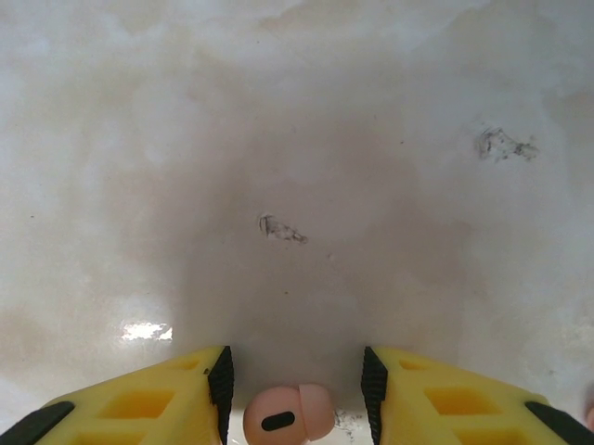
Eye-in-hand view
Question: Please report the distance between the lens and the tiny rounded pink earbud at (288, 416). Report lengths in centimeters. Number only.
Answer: 8.4

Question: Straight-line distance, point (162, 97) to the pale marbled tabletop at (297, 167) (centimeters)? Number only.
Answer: 3.4

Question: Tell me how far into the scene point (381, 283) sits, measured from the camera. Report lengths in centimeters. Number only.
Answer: 8.7

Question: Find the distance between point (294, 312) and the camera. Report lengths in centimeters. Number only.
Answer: 9.0

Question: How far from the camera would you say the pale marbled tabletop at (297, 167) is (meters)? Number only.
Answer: 0.082

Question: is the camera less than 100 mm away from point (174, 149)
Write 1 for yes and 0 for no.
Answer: 1

